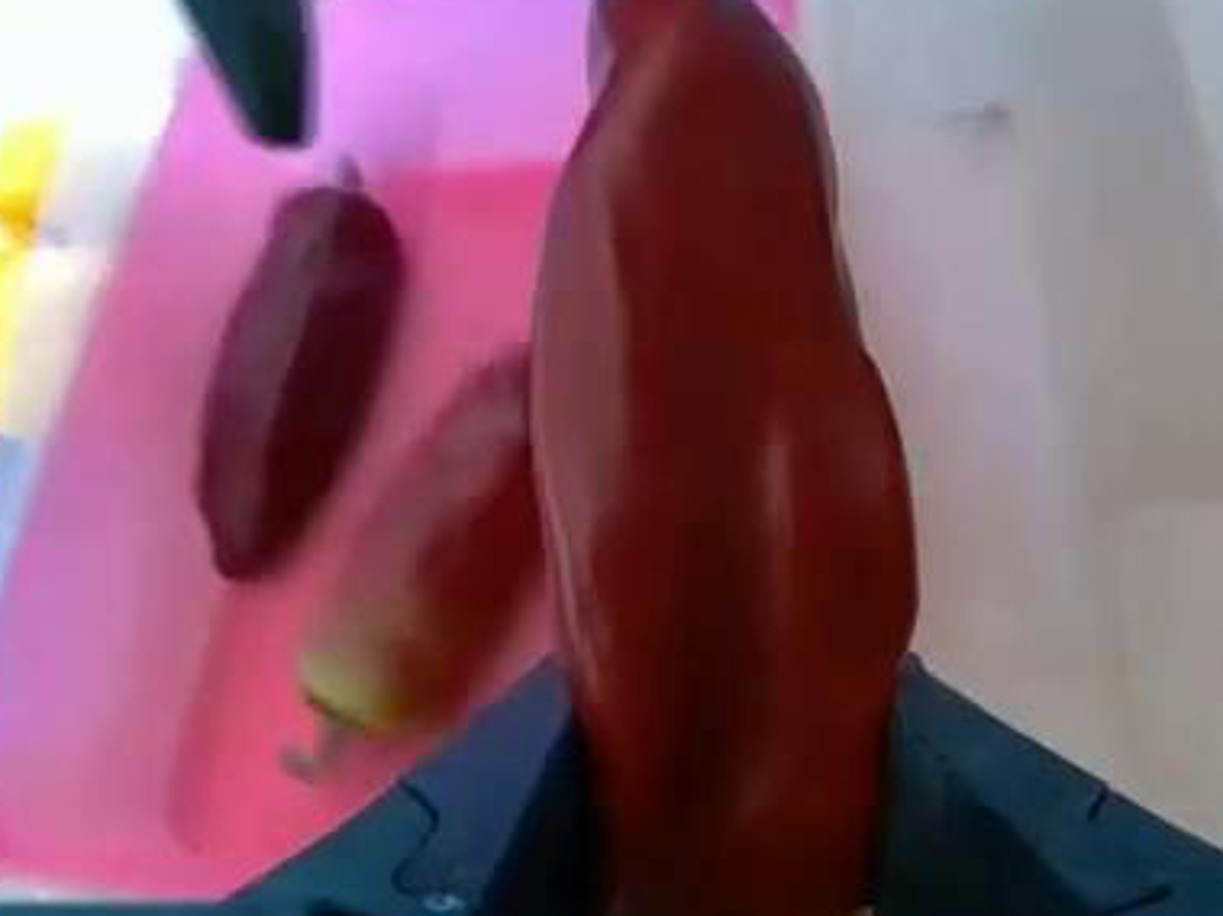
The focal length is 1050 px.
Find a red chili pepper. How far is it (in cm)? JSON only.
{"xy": [721, 443], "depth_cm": 8.3}
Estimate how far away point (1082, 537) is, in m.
0.249
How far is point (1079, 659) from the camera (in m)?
0.239
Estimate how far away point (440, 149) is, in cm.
35.1
